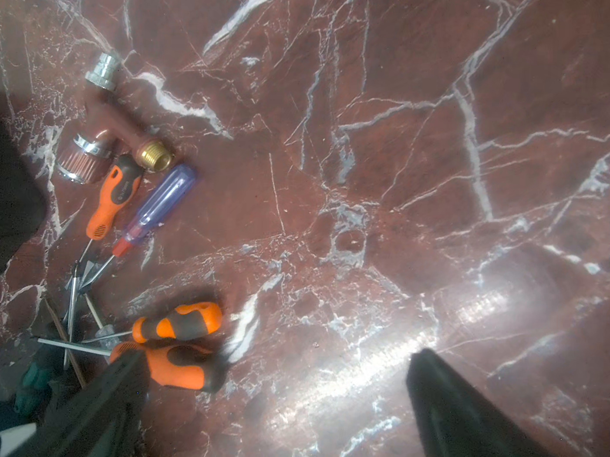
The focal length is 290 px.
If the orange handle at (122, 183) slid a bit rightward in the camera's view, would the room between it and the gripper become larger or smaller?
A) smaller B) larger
A
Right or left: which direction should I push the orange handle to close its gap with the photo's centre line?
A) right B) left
A
